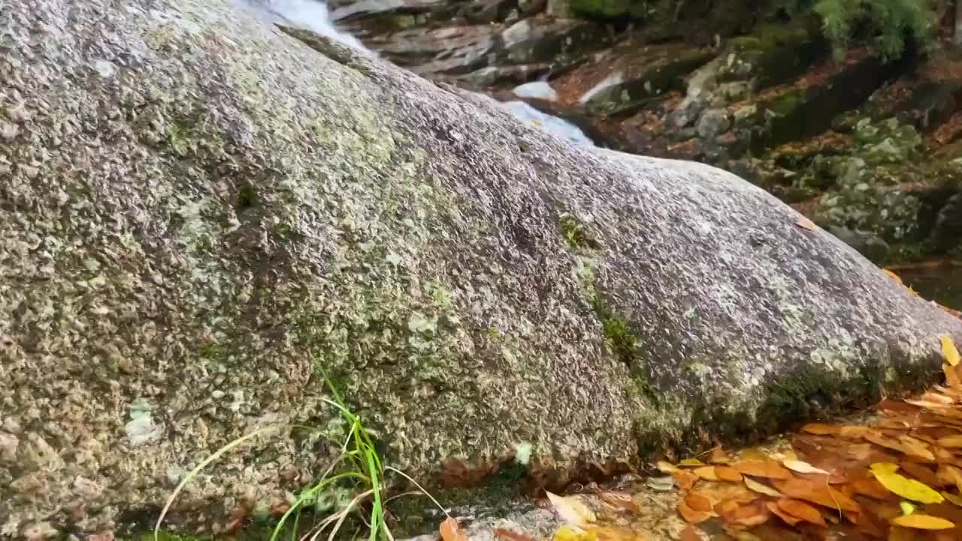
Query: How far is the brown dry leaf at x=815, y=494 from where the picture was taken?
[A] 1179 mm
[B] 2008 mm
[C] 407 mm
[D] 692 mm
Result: D
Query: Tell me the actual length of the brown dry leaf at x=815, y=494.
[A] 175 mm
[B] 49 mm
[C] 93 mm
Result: C
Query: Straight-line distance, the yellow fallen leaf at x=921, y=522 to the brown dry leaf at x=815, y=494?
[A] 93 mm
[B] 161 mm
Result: A
